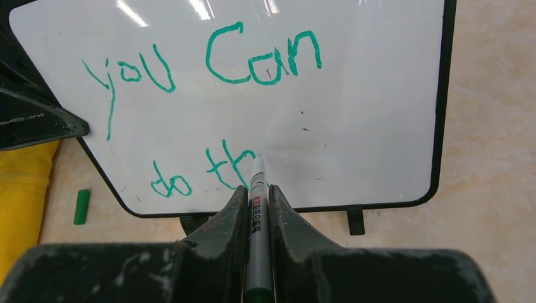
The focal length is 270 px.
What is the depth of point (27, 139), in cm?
23.6
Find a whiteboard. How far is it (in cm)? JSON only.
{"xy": [366, 95], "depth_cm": 18.1}
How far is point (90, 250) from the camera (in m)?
0.033
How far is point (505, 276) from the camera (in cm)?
22.0
